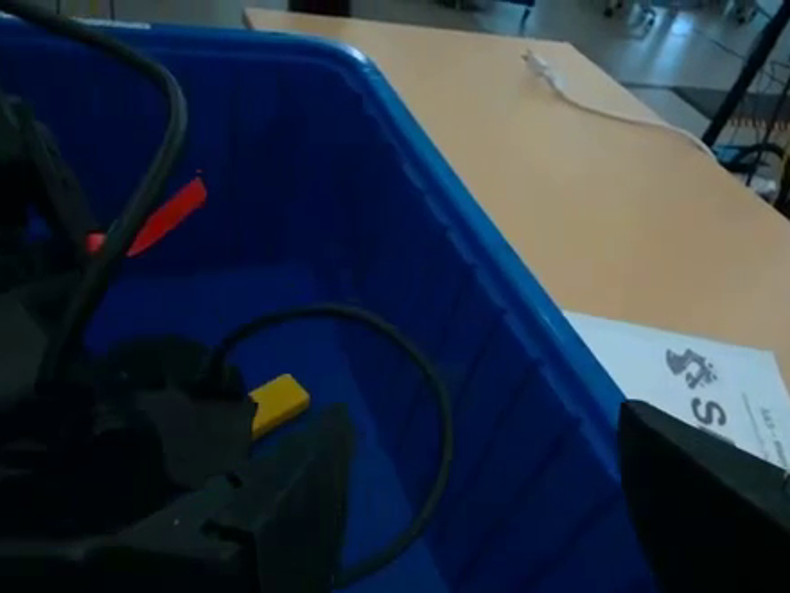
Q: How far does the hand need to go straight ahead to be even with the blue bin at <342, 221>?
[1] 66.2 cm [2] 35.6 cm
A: [2] 35.6 cm
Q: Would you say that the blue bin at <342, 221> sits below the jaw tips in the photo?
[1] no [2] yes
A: [1] no
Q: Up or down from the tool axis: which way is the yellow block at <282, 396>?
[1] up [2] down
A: [2] down
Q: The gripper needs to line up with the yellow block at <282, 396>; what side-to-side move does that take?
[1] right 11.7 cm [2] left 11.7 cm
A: [2] left 11.7 cm
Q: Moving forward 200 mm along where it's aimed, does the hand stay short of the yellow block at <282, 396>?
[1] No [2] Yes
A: [2] Yes
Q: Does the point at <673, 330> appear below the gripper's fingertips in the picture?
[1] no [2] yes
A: [1] no
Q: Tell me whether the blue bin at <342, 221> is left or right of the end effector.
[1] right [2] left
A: [2] left
